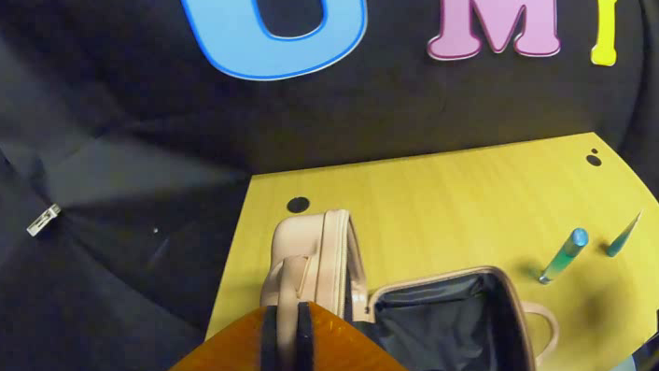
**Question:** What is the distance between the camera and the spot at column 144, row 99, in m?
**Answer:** 0.49

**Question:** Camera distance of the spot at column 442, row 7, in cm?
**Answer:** 42

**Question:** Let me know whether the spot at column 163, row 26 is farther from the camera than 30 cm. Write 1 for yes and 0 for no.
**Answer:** 1

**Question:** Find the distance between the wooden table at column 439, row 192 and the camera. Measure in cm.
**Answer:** 66

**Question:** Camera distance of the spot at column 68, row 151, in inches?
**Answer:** 17

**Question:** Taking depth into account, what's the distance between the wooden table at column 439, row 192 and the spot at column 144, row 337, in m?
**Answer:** 0.81

